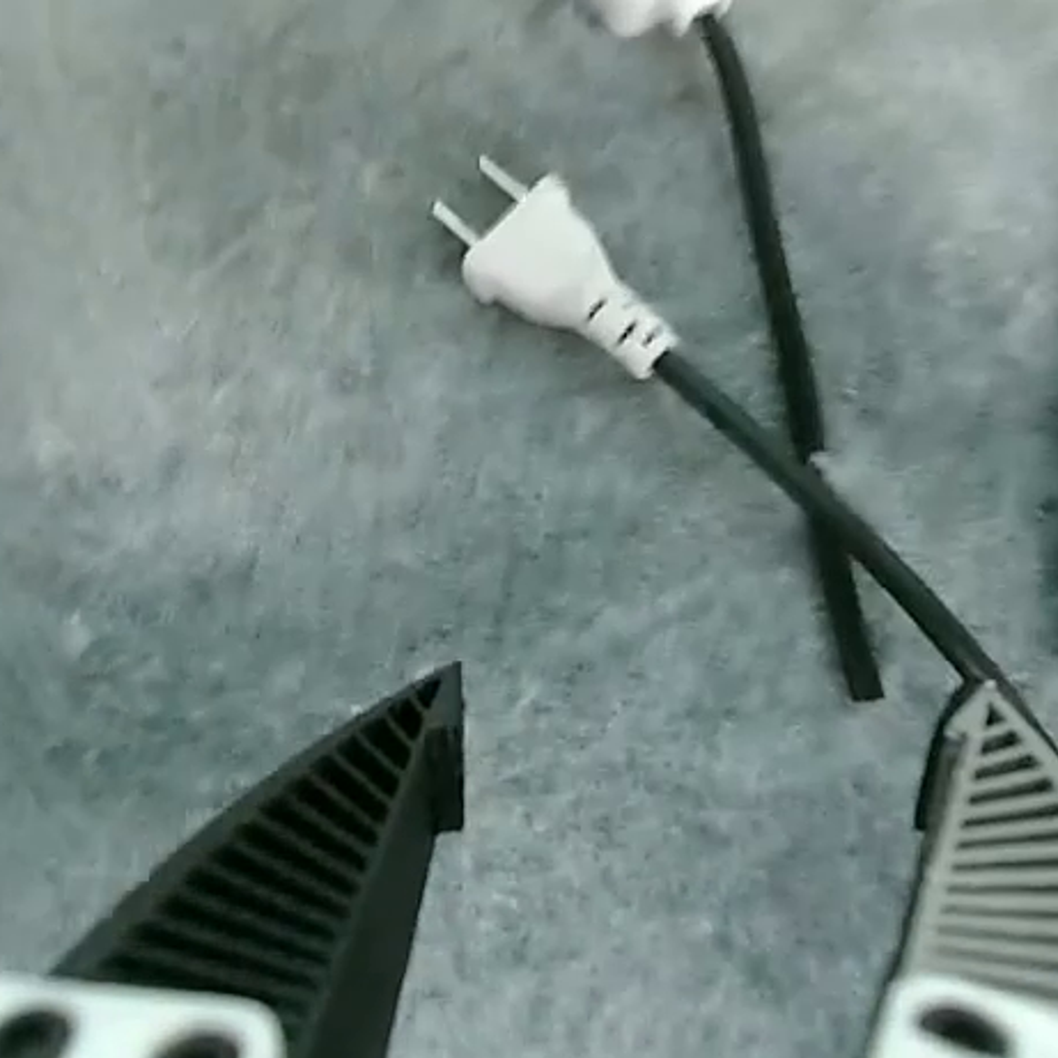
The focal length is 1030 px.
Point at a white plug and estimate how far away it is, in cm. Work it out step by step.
Pixel: (540, 262)
Endpoints: (509, 308), (599, 241)
Size in pixels = sqrt((599 - 509)^2 + (308 - 241)^2) = 112 px
True size ≈ 2.0 cm
Depth = focal length * true size / size in pixels = 1030 * 2.0 / 112 = 18.4 cm
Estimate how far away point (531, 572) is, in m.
0.184
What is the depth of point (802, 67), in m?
0.203
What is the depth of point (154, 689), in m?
0.182
